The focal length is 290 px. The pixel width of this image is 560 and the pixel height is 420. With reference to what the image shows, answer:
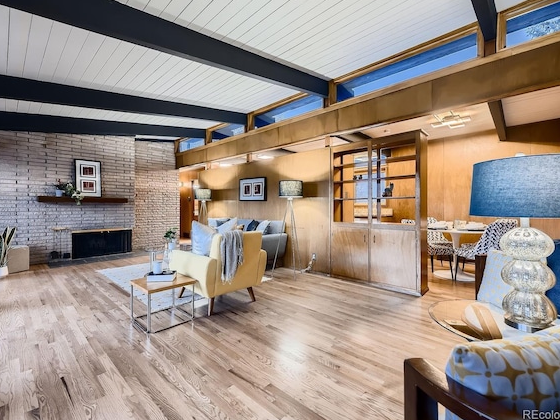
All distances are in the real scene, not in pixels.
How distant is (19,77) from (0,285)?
3.13m

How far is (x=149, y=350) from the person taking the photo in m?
2.41

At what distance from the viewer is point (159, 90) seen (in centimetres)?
427

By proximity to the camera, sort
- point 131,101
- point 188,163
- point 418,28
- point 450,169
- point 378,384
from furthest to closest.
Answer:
point 188,163
point 450,169
point 131,101
point 418,28
point 378,384

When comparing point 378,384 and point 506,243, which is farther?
point 378,384

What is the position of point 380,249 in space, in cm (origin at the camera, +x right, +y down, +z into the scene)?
(151, 60, 439)

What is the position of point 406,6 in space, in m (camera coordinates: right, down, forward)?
(1.15, -1.86, 2.67)

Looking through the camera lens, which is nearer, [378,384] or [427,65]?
[378,384]

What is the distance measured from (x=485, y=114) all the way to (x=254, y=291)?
4689mm

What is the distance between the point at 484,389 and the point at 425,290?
381 cm

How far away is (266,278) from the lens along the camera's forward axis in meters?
4.88

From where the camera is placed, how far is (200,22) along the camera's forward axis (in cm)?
271

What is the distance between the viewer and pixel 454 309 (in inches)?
73.7

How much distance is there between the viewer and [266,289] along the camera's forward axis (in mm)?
4241

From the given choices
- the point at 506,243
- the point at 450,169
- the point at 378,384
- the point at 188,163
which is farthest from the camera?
the point at 188,163

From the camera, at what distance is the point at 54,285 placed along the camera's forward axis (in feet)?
13.9

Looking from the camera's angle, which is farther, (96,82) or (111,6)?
(96,82)

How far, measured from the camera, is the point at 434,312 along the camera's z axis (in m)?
1.78

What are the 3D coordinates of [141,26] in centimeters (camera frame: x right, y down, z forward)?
(-124, -164, 249)

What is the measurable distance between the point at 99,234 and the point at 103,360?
523 centimetres

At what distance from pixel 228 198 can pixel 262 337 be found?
5.03 m

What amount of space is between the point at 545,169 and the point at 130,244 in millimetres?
7683

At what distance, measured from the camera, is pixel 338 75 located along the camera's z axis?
4.09 meters
